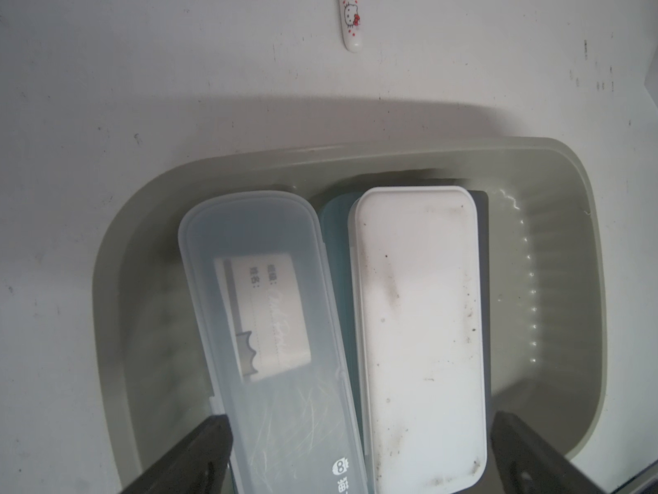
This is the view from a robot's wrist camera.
Find which of the point at (577, 350) and the point at (121, 463) lies farther from the camera.
the point at (577, 350)
Which of these two is further from the camera: the translucent blue-grey pencil case located at (267, 299), the point at (526, 69)?
the point at (526, 69)
Looking at this photo, is the point at (56, 161) farther from the camera than the point at (628, 193)? Return a boolean.
false
